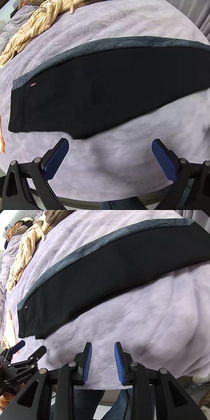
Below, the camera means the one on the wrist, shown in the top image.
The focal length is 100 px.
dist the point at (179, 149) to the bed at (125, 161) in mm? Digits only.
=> 95
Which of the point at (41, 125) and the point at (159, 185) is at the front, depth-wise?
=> point at (159, 185)
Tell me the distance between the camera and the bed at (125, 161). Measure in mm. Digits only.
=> 132
